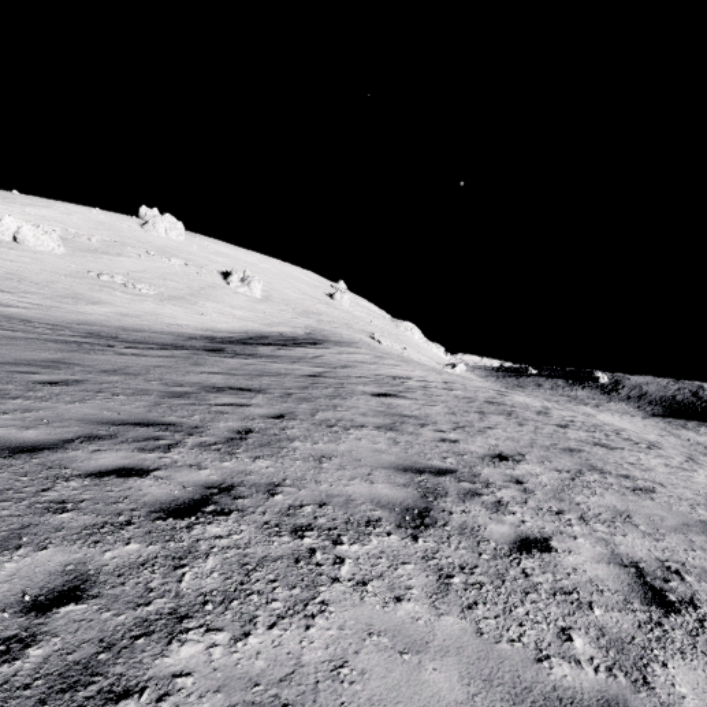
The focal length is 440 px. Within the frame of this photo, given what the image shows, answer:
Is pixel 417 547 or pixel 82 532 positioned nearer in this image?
pixel 82 532

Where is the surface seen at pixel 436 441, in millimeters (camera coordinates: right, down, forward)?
(1573, 1664, 8167)

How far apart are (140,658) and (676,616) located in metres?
3.94

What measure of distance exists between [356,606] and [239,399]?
6666 mm

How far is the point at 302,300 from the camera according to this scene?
244 ft

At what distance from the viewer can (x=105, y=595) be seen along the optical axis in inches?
96.2

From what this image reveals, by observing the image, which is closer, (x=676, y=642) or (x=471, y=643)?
(x=471, y=643)

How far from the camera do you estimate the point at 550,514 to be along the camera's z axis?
528cm

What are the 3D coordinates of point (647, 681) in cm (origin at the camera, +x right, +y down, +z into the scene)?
(178, 199, 257)

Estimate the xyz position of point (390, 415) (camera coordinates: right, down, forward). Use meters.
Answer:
(0.85, 1.43, 9.96)

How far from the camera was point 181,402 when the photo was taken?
25.8ft

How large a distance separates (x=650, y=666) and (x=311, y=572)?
7.44 ft

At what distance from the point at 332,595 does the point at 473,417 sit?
982cm

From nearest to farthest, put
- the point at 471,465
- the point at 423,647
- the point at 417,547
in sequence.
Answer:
the point at 423,647 < the point at 417,547 < the point at 471,465

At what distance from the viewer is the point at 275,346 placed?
2673 centimetres

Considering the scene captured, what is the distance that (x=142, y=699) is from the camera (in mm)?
1833

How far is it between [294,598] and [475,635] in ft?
3.80

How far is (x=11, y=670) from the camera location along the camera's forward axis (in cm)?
187

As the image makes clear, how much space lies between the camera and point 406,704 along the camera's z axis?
2.04 meters

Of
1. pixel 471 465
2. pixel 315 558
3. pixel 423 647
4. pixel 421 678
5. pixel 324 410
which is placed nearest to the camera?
pixel 421 678

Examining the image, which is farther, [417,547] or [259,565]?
[417,547]

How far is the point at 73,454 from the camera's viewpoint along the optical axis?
4.55 m

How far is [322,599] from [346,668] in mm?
561
